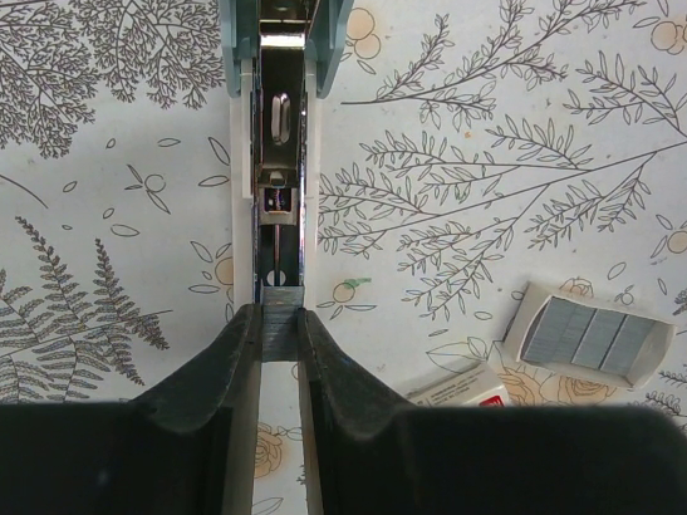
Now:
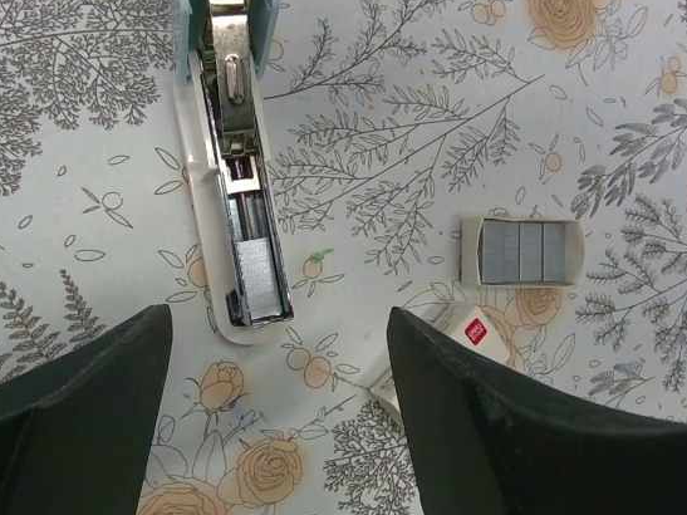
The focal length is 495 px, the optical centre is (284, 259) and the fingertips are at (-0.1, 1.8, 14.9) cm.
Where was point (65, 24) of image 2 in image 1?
out of view
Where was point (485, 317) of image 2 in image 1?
[508, 395]
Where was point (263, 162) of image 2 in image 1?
[306, 194]
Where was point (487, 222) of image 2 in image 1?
[556, 301]
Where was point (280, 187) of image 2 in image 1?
[333, 205]
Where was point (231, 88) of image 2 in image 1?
[275, 127]
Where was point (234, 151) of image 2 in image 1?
[274, 181]
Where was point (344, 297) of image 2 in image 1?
[369, 327]
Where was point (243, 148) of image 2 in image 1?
[284, 180]
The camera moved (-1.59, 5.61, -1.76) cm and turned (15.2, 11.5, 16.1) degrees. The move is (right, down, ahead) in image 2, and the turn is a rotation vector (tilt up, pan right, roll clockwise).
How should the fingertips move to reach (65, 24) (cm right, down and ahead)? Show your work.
In image 1: out of view, so can't triangulate
Depth by eye ≈ 17.1 cm
Right of the camera = (x - centre x) * depth / focal length = (65 - 284) * 17.1 / 495 = -7.6 cm
Down from the camera = (y - centre y) * depth / focal length = (24 - 259) * 17.1 / 495 = -8.1 cm
From the fingertips = (right, down, depth) - fingertips = (-7.6, -8.1, 17.1) - (-0.1, 1.8, 14.9) = (-7.5, -9.9, 2.2) cm
Is that point where the fingertips would close? no
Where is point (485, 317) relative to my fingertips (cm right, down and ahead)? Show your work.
In image 1: (508, 395)
Lens distortion: small
Corrected for the turn = (508, 395) rotated by (-15.2, -11.5, -16.1) degrees = (460, 474)
Parallax in y = 474 - 317 = 157 px
Pixels from centre = 474 - 259 = 215 px
Depth = (focal length * move down - pixels from centre * move ahead) / parallax = (495 * 5.61 - 215 * (-1.76)) / 157 = (2776.95 - (-378.4)) / 157 = 3155.35 / 157 = 20.1 cm
Right of the camera = (x - centre x) * depth / focal length = (485 - 284) * 20.1 / 495 = 8.2 cm
Down from the camera = (y - centre y) * depth / focal length = (317 - 259) * 20.1 / 495 = 2.4 cm
From the fingertips = (right, down, depth) - fingertips = (8.2, 2.4, 20.1) - (-0.1, 1.8, 14.9) = (8.3, 0.6, 5.2) cm
Is that point where the fingertips would close? no
